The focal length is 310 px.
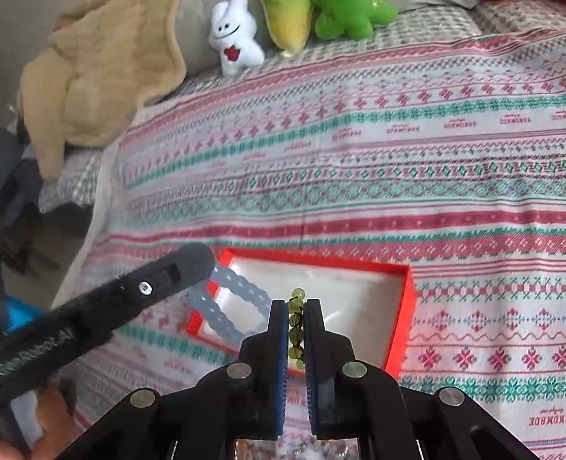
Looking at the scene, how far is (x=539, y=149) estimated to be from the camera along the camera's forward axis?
0.249 meters

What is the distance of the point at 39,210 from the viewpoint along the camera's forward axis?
3.799ft

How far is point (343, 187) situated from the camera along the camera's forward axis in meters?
0.326

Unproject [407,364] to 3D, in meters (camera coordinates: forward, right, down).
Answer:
(0.217, 0.098, 0.106)

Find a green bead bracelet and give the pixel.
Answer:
(295, 330)

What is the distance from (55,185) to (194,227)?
0.988 meters

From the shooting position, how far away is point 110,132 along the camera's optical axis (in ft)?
2.831

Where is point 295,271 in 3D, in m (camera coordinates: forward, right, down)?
(0.271, 0.011, 0.036)

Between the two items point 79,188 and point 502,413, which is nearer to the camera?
point 502,413

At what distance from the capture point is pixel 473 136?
30.0 centimetres

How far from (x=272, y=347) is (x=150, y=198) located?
0.476 m

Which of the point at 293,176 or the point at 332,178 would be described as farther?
the point at 293,176

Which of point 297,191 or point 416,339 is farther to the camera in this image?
point 297,191

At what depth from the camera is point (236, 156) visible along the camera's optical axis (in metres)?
0.472

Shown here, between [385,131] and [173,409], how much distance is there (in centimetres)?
36.6

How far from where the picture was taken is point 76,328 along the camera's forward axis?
9.0 cm

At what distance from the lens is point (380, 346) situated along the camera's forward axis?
0.663 feet

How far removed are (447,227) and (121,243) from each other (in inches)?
18.55

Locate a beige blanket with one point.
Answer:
(102, 50)
